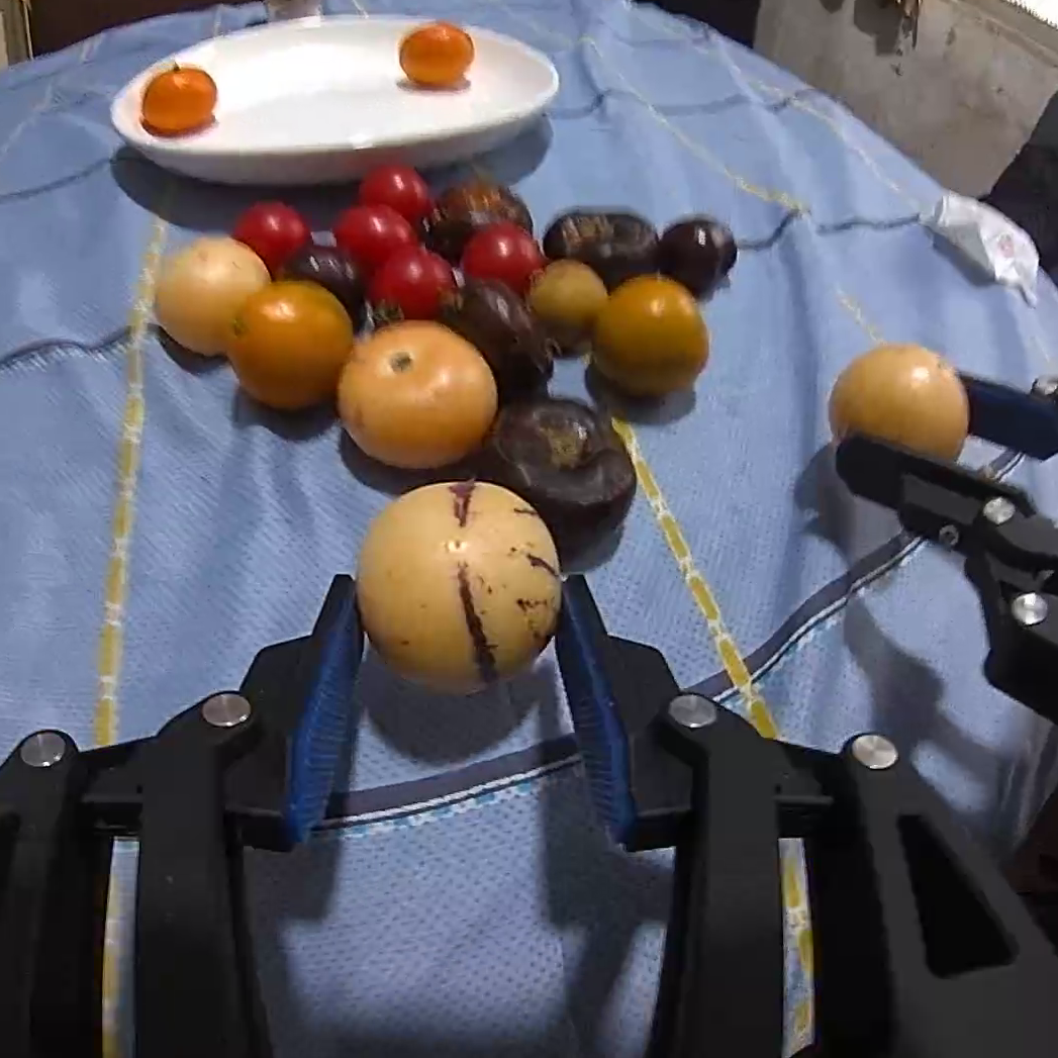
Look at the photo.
> Teleop here, how wide is the large tan-orange round fruit near (x=457, y=584) so I can set the jaws?
(1) 3.6 centimetres
(2) 7.0 centimetres
1
> farther from camera: the large tan-orange round fruit near (x=457, y=584) or the white plate?
(1) the white plate
(2) the large tan-orange round fruit
1
